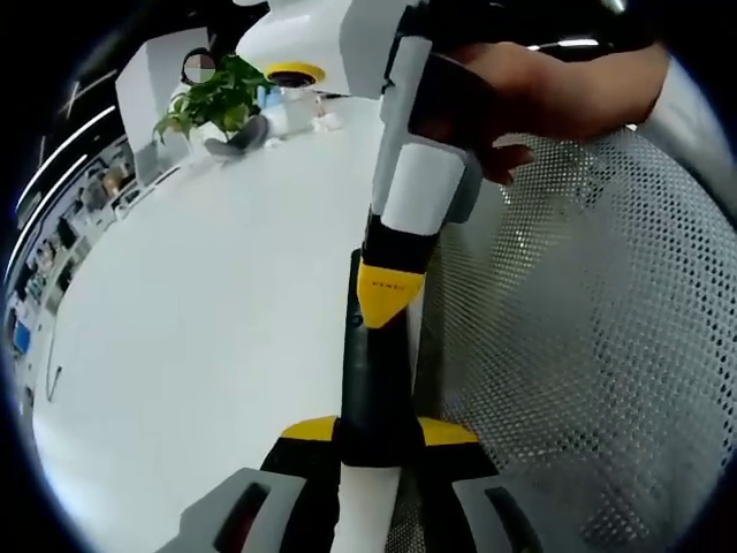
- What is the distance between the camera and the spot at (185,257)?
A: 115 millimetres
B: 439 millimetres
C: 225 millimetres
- C
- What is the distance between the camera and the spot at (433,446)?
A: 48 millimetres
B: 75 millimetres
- B
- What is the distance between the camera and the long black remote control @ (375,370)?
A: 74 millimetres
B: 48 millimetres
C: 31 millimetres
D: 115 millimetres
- D
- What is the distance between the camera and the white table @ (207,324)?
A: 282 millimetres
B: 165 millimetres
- B
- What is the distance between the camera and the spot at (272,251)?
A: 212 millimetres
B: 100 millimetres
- A
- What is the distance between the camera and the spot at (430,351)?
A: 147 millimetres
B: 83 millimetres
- A
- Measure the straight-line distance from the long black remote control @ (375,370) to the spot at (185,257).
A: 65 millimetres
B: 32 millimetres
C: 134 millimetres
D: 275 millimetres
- D
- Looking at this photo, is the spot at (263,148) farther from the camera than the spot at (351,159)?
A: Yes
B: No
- A
